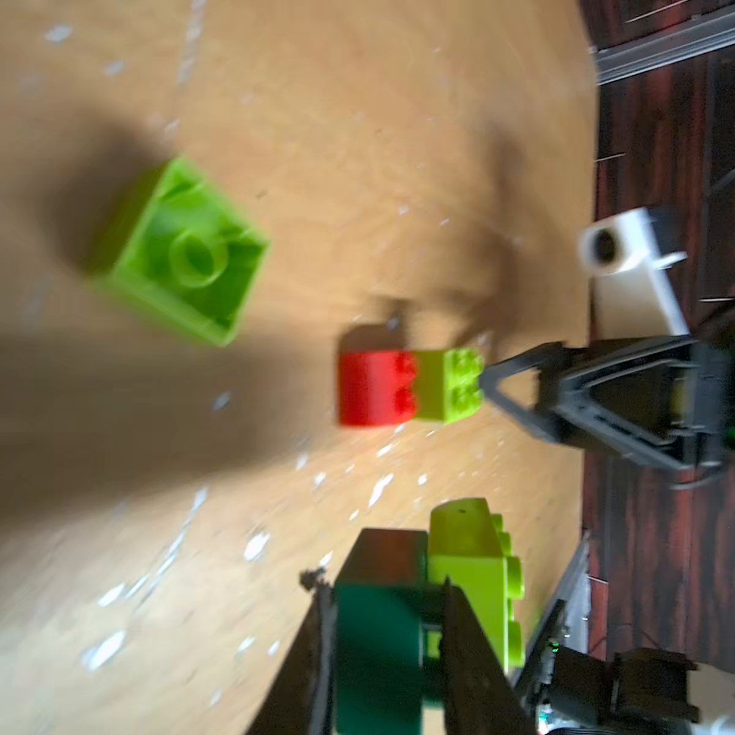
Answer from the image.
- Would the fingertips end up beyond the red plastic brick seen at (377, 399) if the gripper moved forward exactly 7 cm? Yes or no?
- No.
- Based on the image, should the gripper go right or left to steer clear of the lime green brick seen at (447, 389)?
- Left.
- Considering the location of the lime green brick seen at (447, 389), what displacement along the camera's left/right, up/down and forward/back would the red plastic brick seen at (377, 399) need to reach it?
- Right 3.2 cm; up 0.4 cm; forward 0.8 cm.
